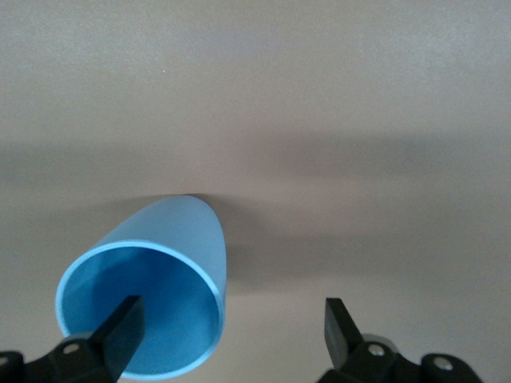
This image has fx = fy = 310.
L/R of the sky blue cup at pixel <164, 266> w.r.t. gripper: left
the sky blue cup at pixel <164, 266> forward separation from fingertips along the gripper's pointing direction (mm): 70
